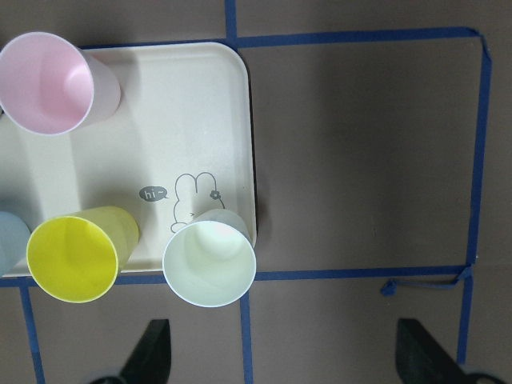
### Is the gripper to the left of the white plastic cup @ [209, 263] in the image?
No

### how far is the white plastic cup @ [209, 263] in front of gripper along the direction its pointing
I need it in centimeters. Leave out the unit.
20.3

